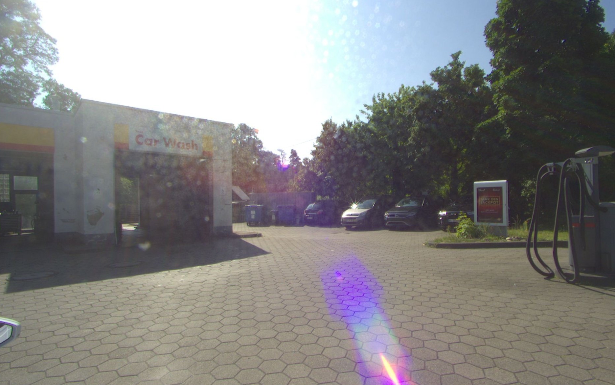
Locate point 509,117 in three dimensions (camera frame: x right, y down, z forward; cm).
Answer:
(811, -286, 1301)

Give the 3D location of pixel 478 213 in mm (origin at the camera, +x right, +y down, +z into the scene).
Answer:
(5676, 679, 10743)

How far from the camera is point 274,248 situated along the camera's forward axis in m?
9.47

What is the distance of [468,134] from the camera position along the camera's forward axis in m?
16.8

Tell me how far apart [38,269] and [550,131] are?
16497mm

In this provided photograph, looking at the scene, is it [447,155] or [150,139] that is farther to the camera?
[447,155]

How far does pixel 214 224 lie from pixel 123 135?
175 inches

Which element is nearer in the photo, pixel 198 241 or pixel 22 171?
pixel 198 241

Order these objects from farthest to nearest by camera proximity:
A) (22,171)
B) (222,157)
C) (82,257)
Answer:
(22,171) > (222,157) > (82,257)

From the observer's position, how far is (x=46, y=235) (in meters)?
14.7

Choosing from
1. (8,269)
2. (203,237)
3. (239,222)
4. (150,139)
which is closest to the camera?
(8,269)

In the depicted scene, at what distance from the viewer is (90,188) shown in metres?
10.2

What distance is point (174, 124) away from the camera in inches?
475

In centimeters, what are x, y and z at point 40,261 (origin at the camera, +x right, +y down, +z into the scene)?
(-658, 163, 789)

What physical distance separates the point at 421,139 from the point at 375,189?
762 cm

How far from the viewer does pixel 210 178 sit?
1322 cm

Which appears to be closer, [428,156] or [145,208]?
[428,156]

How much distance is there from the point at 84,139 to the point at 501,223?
44.0 feet

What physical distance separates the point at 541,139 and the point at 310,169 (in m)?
13.9

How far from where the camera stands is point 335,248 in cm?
929

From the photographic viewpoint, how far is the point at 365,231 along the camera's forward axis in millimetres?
16727

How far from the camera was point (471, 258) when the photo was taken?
295 inches

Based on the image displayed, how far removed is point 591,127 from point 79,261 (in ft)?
56.2
